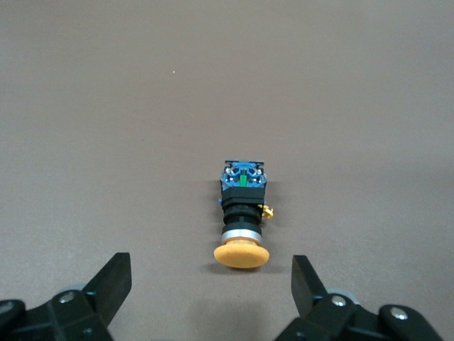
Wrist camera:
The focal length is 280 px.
tool tip to the button near (242, 213) (inches): 2
